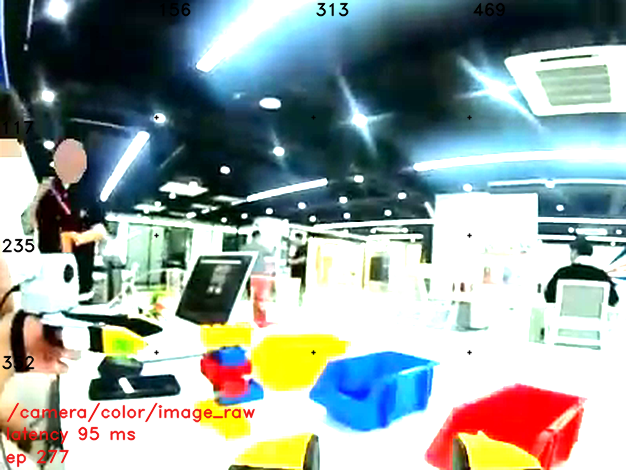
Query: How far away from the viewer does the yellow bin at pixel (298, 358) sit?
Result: 0.55m
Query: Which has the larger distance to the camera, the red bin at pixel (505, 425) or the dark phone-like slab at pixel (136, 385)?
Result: The dark phone-like slab
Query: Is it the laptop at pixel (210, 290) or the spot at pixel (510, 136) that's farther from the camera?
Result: The spot at pixel (510, 136)
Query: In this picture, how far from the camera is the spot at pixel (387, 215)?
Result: 4.63m
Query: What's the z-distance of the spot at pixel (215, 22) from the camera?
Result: 2.18m
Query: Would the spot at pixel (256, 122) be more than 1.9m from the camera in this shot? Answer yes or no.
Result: Yes
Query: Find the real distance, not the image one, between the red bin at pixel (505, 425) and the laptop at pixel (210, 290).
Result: 0.80m
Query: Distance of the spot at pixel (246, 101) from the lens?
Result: 3.39m
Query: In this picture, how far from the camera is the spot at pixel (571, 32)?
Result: 1.47m
